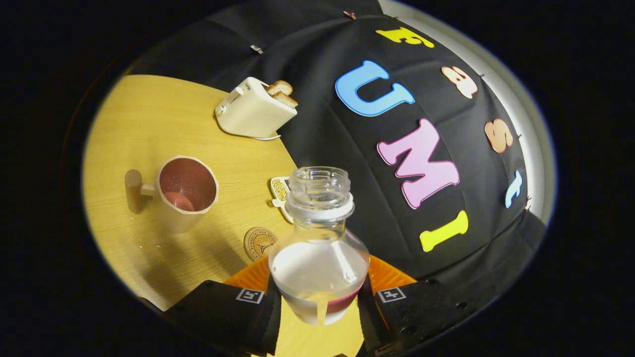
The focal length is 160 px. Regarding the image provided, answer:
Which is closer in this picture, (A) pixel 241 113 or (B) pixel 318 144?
(A) pixel 241 113

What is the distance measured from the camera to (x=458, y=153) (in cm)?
53.7

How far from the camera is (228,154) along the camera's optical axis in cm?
36.7

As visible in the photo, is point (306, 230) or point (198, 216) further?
point (198, 216)

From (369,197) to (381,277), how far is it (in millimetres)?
618

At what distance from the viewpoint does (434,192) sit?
1.968ft

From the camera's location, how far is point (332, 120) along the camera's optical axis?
65.1 cm

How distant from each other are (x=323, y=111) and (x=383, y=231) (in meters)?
0.684

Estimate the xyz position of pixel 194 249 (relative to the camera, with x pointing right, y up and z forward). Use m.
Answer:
(-0.190, -0.111, 0.169)

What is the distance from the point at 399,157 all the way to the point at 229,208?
2.070ft

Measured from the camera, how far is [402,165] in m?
0.617

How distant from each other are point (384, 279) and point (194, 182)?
257 millimetres

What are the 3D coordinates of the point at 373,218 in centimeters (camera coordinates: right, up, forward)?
(23.3, -17.2, 69.1)

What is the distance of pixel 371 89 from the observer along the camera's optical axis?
57.8 cm

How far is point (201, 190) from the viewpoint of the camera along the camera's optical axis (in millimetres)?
188

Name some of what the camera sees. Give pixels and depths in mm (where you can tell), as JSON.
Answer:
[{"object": "coaster", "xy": [260, 243], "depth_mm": 282}, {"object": "cup", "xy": [187, 192], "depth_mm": 195}, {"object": "bench", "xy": [149, 124]}, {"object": "uncapped bottle", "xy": [318, 248], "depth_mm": 86}]

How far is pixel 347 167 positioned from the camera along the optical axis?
675 millimetres

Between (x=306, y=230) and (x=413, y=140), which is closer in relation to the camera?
(x=306, y=230)
